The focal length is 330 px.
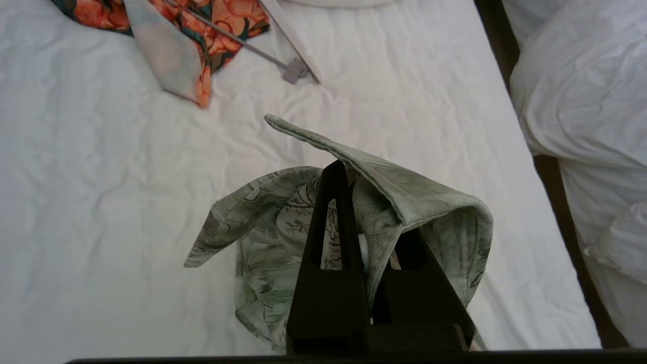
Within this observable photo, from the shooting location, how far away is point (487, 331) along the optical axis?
555 mm

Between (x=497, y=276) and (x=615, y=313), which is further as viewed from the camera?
(x=615, y=313)

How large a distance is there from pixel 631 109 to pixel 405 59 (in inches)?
27.77

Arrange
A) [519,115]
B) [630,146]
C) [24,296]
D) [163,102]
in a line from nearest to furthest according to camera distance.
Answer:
[24,296], [163,102], [630,146], [519,115]

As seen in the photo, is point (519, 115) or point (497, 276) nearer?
point (497, 276)

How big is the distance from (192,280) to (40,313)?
17.8 cm

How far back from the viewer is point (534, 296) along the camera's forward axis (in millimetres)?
604

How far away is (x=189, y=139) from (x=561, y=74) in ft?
3.669

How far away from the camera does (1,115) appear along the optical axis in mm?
475

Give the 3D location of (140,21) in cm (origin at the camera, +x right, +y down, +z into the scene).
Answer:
(-32.0, -28.9, 56.7)

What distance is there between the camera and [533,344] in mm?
567

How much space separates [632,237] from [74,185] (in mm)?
1308

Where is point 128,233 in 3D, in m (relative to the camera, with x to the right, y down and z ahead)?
(-0.280, 0.066, 0.466)

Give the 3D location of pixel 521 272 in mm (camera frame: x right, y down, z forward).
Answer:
(376, 163, 616)

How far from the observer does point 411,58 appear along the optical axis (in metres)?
0.755

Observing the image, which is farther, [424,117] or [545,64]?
[545,64]

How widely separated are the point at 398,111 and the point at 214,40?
387 millimetres

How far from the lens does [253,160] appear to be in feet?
1.856

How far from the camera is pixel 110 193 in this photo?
479 millimetres

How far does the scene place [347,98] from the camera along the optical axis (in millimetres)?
665

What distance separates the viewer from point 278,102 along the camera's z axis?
0.620m

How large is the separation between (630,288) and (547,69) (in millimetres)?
713

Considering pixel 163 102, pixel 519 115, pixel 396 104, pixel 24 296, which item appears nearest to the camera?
pixel 24 296
